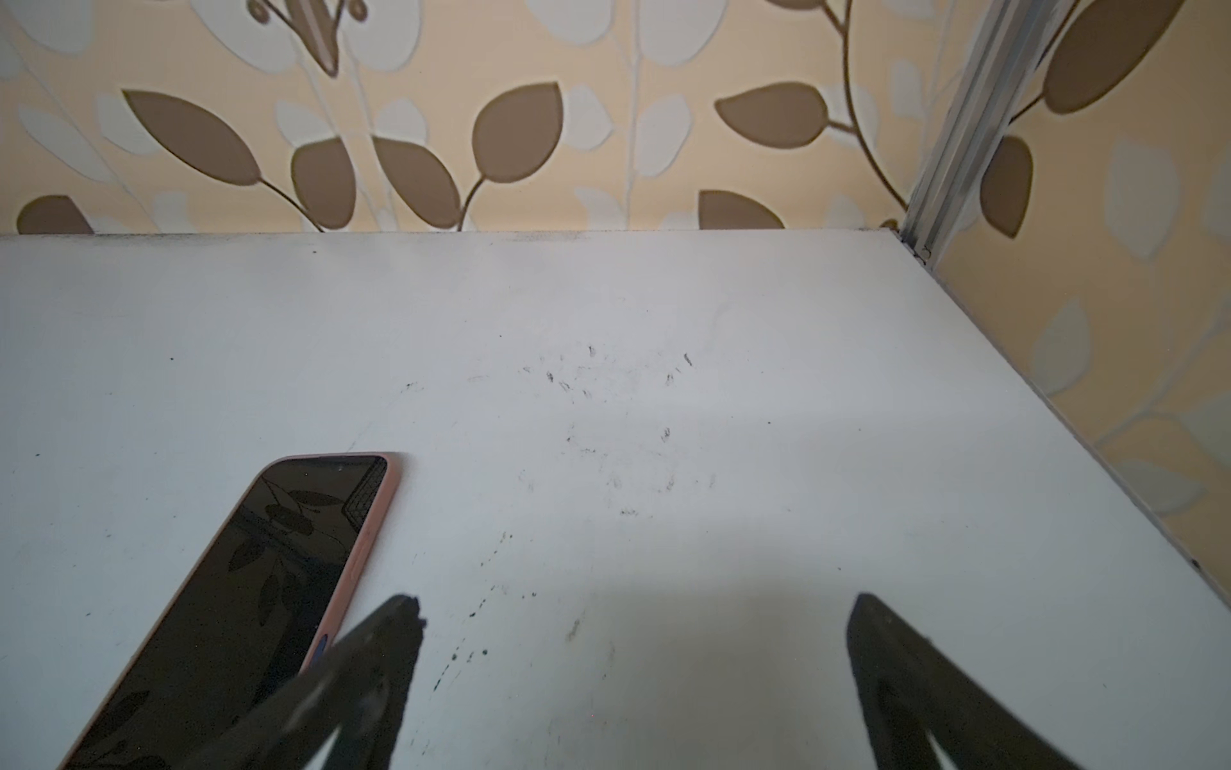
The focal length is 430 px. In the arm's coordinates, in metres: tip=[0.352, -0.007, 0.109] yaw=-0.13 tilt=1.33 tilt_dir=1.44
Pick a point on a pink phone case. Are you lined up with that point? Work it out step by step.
Pink phone case: at (335, 611)
Spot straight below the gripper: (625, 741)
Gap right in the picture ~ -0.128 m
Gap up in the picture ~ 0.043 m
Picture right, in the arm's axes = (cos(yaw), sin(yaw)) = (cos(-0.13), sin(-0.13)) = (0.992, -0.130)
Picture up, in the arm's axes = (-sin(yaw), cos(yaw)) = (0.130, 0.992)
Move = gap right * picture right + gap up * picture up = -0.128 * (0.992, -0.130) + 0.043 * (0.130, 0.992) = (-0.121, 0.059) m
New position = tip + move = (0.352, -0.007) + (-0.121, 0.059) = (0.231, 0.052) m
Distance to move = sqrt((-0.121)**2 + 0.059**2) = 0.135 m
Lined up (within 0.02 m)? 0.135 >= 0.02, so no
